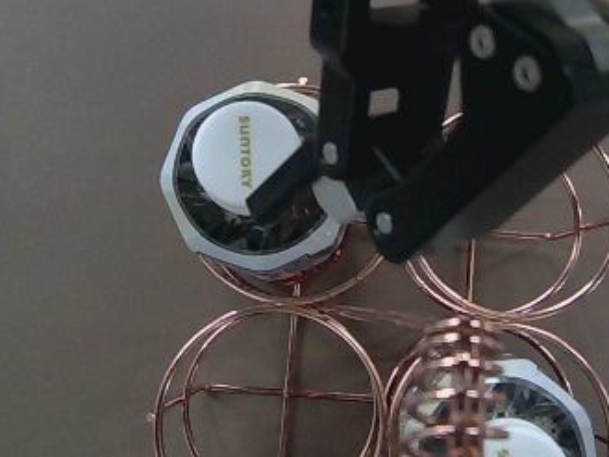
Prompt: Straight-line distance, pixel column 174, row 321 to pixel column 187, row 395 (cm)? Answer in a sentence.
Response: I'd say 3.7cm.

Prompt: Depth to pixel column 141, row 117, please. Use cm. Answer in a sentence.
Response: Pixel column 141, row 117 sits about 45.7cm away.

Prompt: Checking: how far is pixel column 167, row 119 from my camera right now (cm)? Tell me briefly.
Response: Around 45.8cm.

